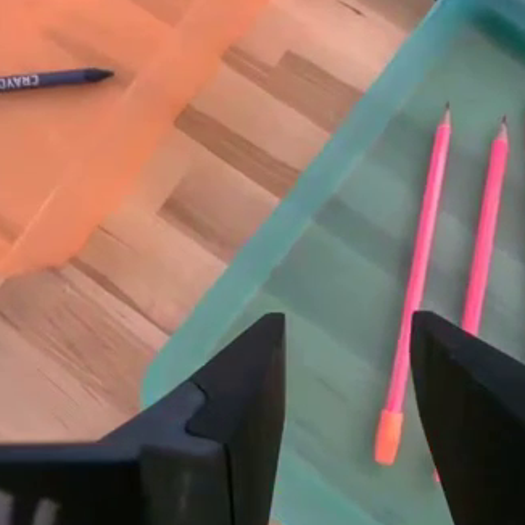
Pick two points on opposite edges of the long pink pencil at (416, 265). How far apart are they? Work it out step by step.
Real span ≈ 17.8 cm
Opposite edges: (384, 462), (441, 119)
Apparent span = √((441 − 384)² + (462 − 119)²) = 348 px
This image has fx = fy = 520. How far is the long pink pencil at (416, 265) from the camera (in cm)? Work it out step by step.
Depth = focal length × real span ÷ apparent span = 520 × 17.8 ÷ 348 = 26.6 cm
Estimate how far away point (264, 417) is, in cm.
7.8
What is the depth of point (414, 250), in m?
0.271
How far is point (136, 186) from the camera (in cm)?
27.8
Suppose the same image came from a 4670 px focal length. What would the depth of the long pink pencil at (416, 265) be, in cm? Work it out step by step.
Depth = focal length × real span ÷ apparent span = 4670 × 17.8 ÷ 348 = 238.9 cm
